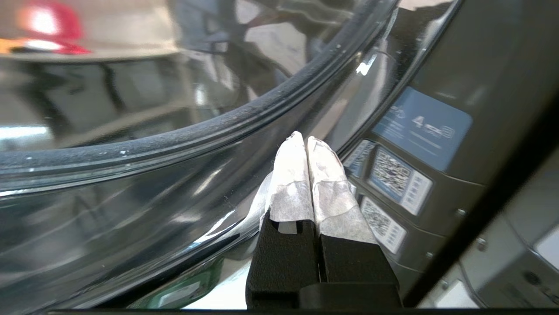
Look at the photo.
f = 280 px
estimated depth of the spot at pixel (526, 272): 35.2 centimeters
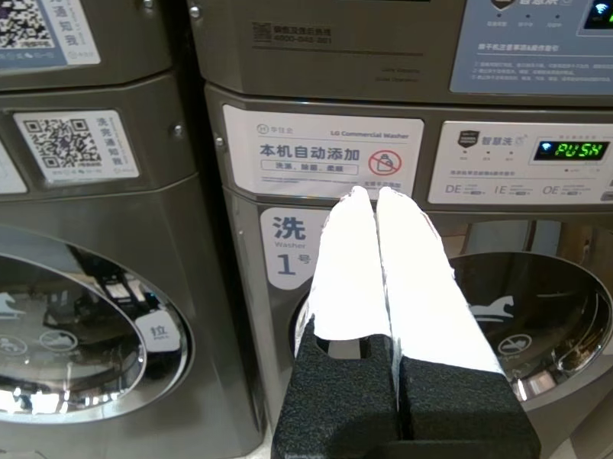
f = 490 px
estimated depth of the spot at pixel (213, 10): 40.5 centimeters
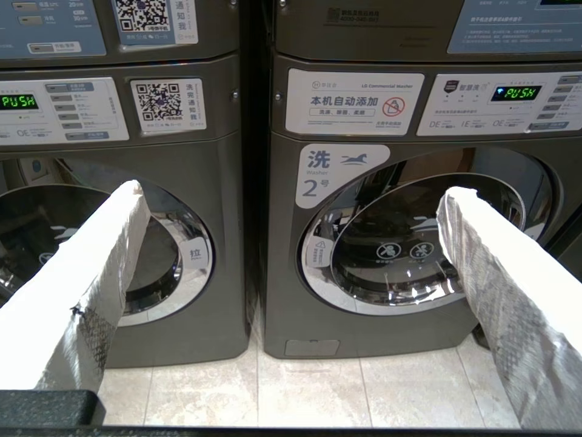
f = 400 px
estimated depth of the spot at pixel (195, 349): 114.4 centimeters
